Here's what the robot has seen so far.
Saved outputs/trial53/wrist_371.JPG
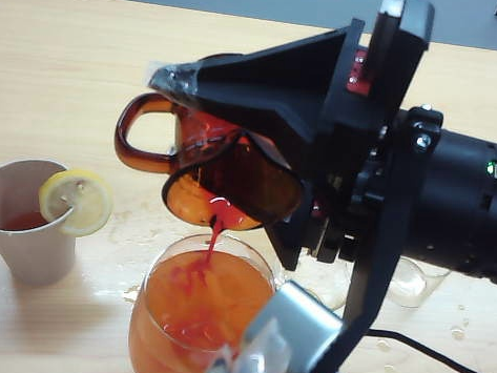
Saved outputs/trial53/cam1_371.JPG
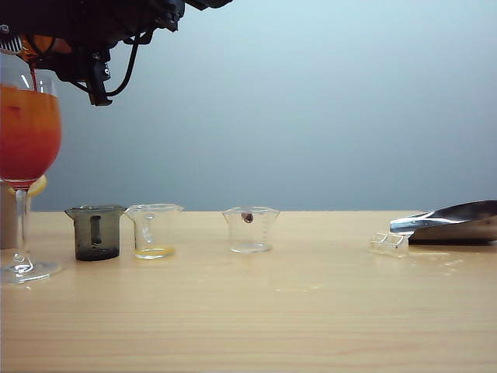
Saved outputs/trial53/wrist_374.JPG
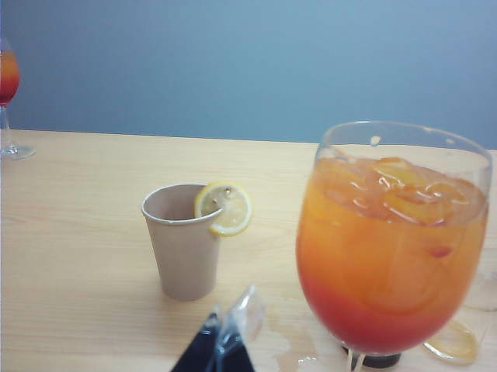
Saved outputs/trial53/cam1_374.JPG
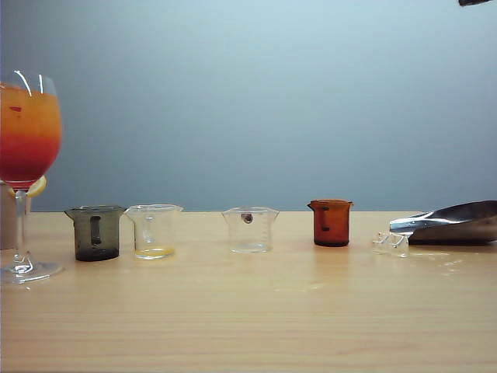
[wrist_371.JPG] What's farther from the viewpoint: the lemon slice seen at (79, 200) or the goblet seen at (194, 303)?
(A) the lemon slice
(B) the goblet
(A) the lemon slice
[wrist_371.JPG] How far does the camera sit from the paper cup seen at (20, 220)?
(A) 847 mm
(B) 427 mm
(B) 427 mm
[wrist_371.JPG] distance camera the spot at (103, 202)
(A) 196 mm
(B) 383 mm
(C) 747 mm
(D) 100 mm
(B) 383 mm
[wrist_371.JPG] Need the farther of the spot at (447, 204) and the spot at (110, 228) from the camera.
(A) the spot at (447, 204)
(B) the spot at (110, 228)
(B) the spot at (110, 228)
